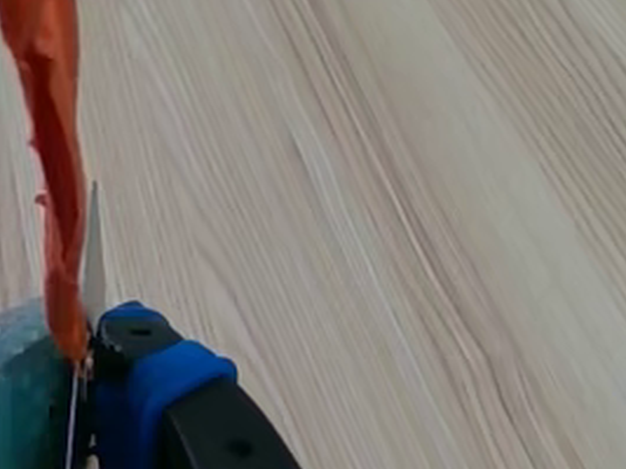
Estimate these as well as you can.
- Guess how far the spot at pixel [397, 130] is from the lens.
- 49.2 cm.
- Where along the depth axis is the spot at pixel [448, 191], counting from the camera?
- 46.9 cm.
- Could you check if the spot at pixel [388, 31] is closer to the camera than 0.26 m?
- No.
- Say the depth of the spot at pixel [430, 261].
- 44.0 cm.
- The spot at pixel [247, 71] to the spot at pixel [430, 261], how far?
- 15.3 cm.
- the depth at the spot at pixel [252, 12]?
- 54.2 cm.
